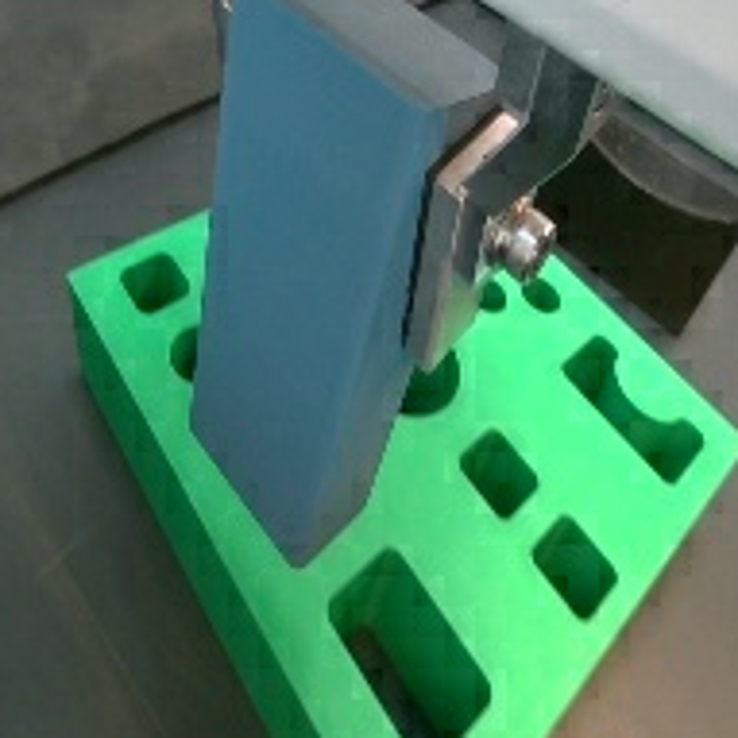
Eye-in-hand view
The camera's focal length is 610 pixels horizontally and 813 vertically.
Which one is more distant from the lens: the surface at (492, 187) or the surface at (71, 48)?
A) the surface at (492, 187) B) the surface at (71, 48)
B
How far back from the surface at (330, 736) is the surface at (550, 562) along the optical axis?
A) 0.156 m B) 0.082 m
B
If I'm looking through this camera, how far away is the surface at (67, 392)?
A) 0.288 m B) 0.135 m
A
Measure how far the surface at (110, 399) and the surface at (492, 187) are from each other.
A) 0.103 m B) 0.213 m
B
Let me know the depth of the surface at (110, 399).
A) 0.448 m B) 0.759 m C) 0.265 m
C
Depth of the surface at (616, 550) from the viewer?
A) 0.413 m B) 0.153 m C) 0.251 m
C
